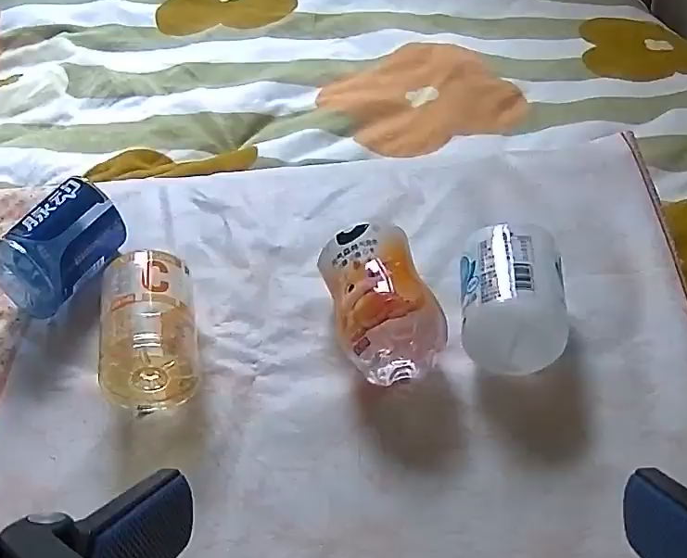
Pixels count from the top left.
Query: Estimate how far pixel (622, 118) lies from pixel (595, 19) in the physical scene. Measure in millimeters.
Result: 350 mm
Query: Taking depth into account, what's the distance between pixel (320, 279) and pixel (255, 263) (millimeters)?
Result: 49 mm
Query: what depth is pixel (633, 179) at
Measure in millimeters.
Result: 502 mm
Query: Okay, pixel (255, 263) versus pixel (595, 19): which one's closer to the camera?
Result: pixel (255, 263)
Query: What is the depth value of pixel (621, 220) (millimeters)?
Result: 473 mm
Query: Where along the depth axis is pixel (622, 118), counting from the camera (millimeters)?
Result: 842 mm
